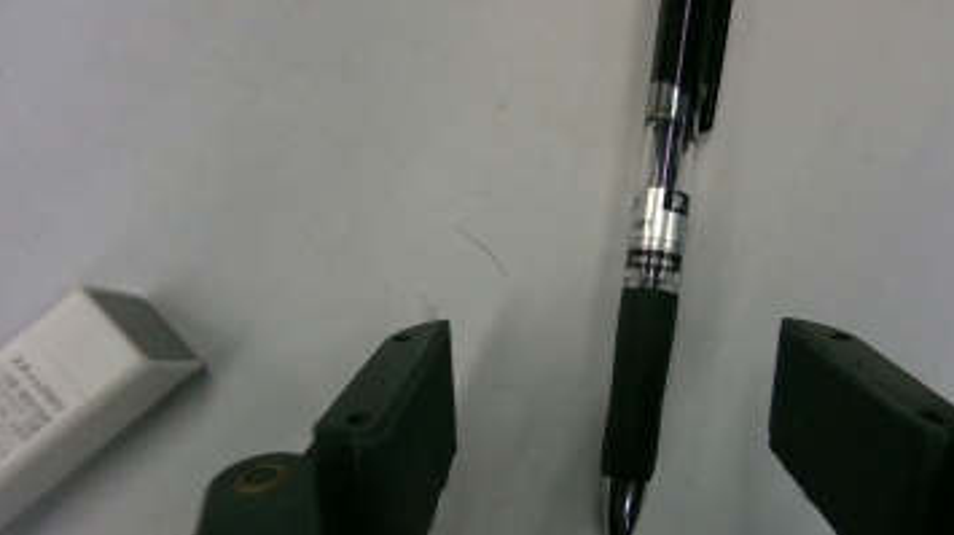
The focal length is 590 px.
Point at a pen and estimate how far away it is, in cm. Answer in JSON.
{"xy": [665, 154], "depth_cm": 12.2}
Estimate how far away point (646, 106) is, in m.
0.130
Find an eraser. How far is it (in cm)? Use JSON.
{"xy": [98, 361], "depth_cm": 10.1}
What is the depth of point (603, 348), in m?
0.127
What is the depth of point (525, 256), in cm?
12.7
